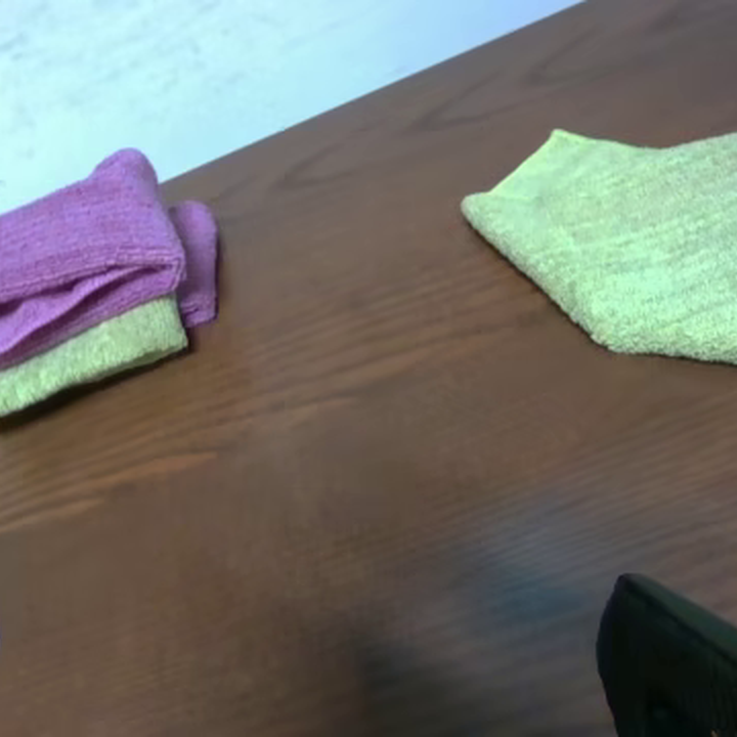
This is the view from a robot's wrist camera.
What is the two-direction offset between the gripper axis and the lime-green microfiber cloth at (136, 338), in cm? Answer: The in-plane displacement from the gripper axis to the lime-green microfiber cloth at (136, 338) amounts to 8.7 cm to the left and 7.8 cm down.
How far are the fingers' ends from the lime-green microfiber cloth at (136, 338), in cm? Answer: The fingertips are 29.9 cm from the lime-green microfiber cloth at (136, 338).
